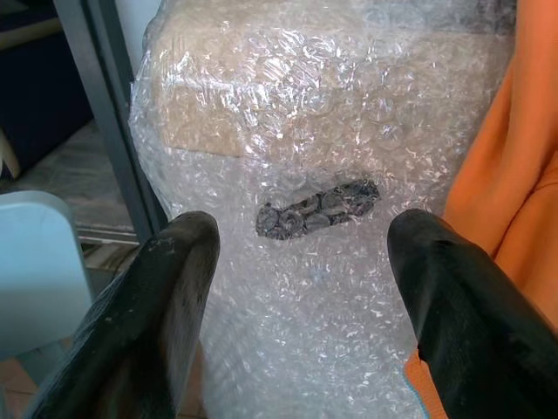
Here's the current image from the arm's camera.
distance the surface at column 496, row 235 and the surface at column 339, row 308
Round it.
My estimate is 7 cm.

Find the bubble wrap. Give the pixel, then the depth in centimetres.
column 305, row 131, 13 cm

